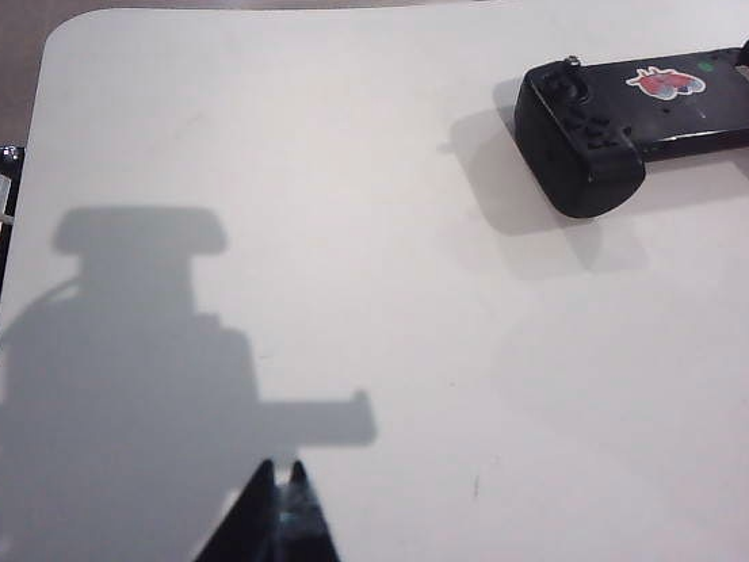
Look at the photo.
[request] How far forward of the tool tip is the remote control, along the tool axis?
[reply] About 11.3in.
[request] What's the distance from the claw tips to the reddish sticker?
[reply] About 15.9in.
[request] sideways offset the remote control vs gripper
[reply] Right: 6.1in.
